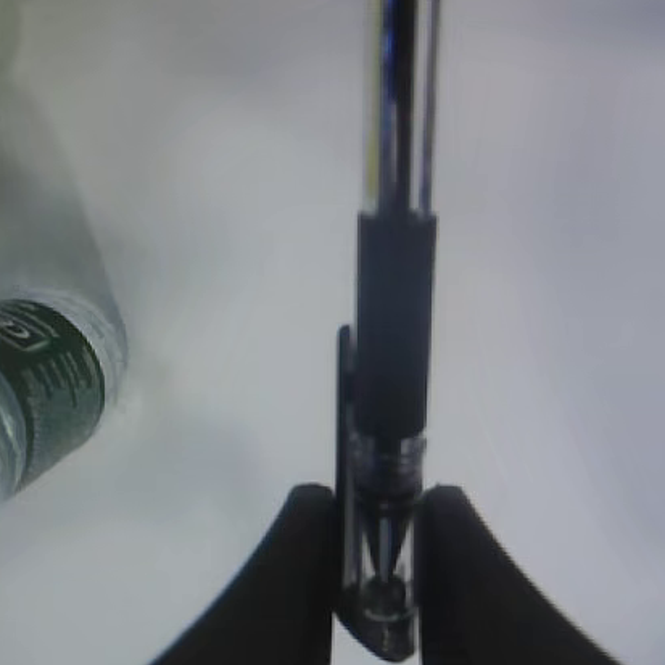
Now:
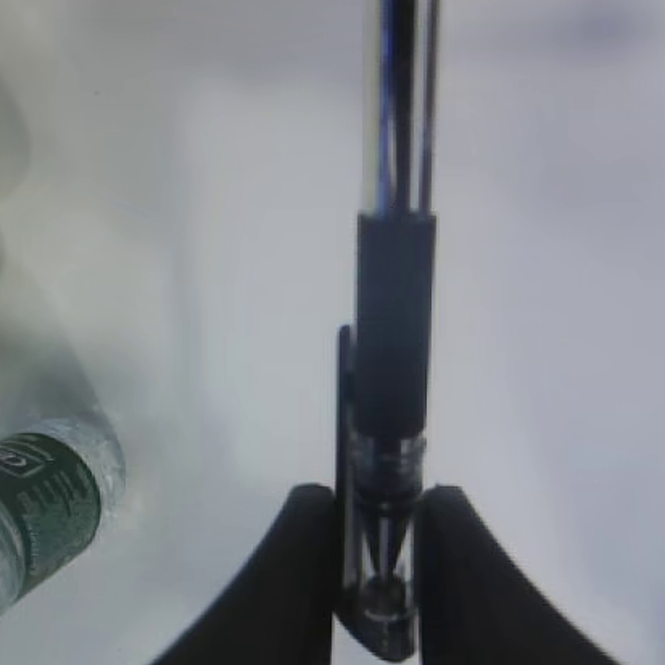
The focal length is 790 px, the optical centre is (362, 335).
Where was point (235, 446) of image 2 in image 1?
[267, 352]
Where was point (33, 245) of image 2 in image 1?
[51, 70]
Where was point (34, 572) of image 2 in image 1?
[33, 468]
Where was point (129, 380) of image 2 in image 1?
[150, 256]
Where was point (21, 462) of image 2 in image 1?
[24, 334]
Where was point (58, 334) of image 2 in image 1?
[68, 186]
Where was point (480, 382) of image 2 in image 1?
[567, 318]
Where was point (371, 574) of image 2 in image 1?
moved
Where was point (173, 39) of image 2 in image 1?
out of view
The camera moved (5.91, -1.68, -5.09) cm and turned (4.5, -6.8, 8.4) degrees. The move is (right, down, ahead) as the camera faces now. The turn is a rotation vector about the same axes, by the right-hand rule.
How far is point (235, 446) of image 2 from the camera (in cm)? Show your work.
Same point in image 1: (267, 352)
Lens distortion: small
Corrected for the turn = (267, 352) rotated by (-4.5, 6.8, -8.4) degrees = (369, 421)
Parallax in x = 369 - 235 = 134 px
Pixels from centre = 369 - 362 = 7 px
Depth = (focal length * move right - pixels from centre * move ahead) / parallax = (790 * 5.91 - 7 * (-5.09)) / 134 = (4668.9 - (-35.63)) / 134 = 4704.53 / 134 = 35.1 cm
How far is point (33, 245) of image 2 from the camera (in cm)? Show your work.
Same point in image 1: (51, 70)
Lens distortion: small
Corrected for the turn = (51, 70) rotated by (-4.5, 6.8, -8.4) degrees = (131, 185)
Parallax in x = 131 - 33 = 98 px
Pixels from centre = 131 - 362 = -231 px
Depth = (focal length * move right - pixels from centre * move ahead) / parallax = (790 * 5.91 - (-231) * (-5.09)) / 98 = (4668.9 - 1175.79) / 98 = 3493.11 / 98 = 35.6 cm
